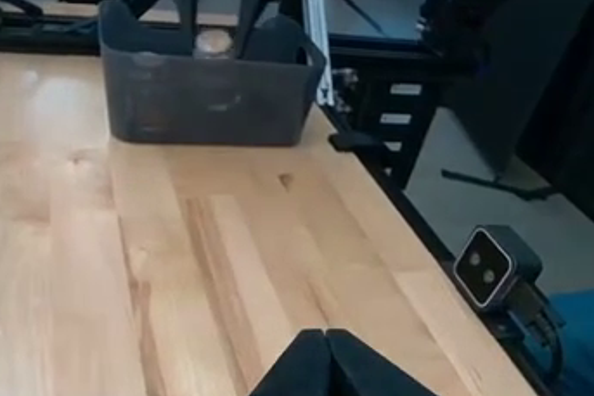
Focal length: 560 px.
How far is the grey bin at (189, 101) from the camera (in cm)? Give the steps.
Physical span ≈ 18.4 cm
Opposite edges: (104, 69), (316, 89)
Span in pixels = sqrt((316 - 104)^2 + (89 - 69)^2) = 213 px
Depth = focal length * physical span / span in pixels = 560 * 18.4 / 213 = 48.4 cm
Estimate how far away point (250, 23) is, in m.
0.480
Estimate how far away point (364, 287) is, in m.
0.393
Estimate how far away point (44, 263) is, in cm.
35.9
